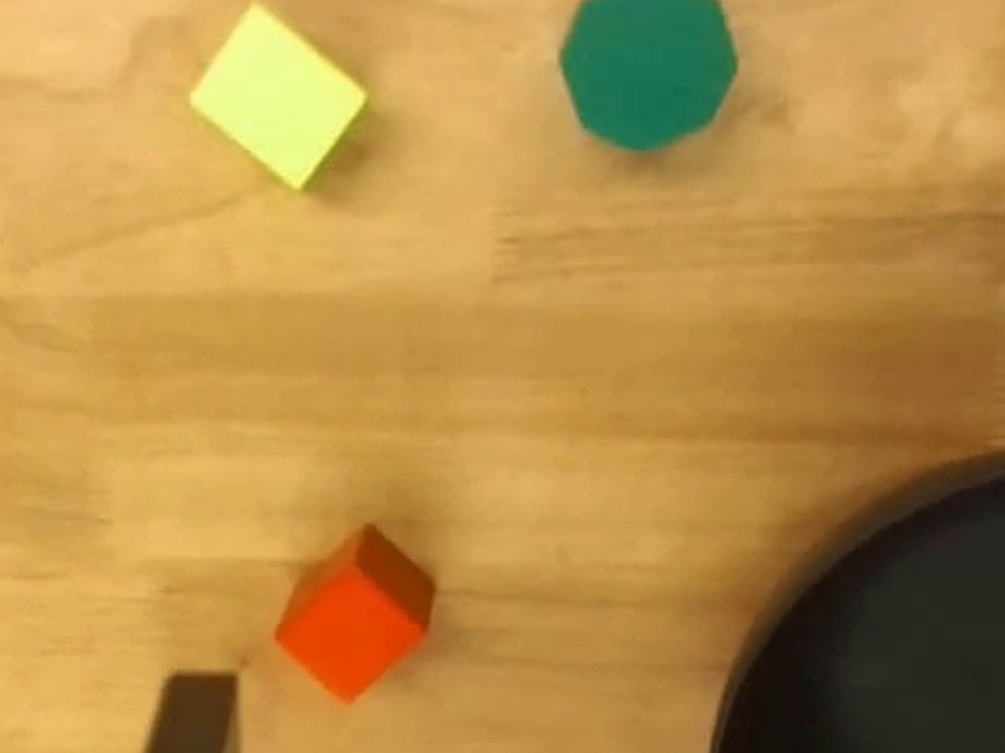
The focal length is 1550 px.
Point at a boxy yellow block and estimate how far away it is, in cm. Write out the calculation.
Pixel: (271, 92)
Edges: (221, 52), (335, 143)
Size in pixels = √((335 - 221)² + (143 - 52)²) = 146 px
Actual size ≈ 3.4 cm
Depth = focal length · actual size / size in pixels = 1550 · 3.4 / 146 = 36.1 cm
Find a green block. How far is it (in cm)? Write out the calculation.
Pixel: (648, 56)
Edges: (567, 86), (728, 33)
Size in pixels = √((728 - 567)² + (86 - 33)²) = 169 px
Actual size ≈ 3.7 cm
Depth = focal length · actual size / size in pixels = 1550 · 3.7 / 169 = 33.9 cm
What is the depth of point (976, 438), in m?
0.408
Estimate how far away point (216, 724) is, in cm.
14.2
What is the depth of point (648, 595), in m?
0.435
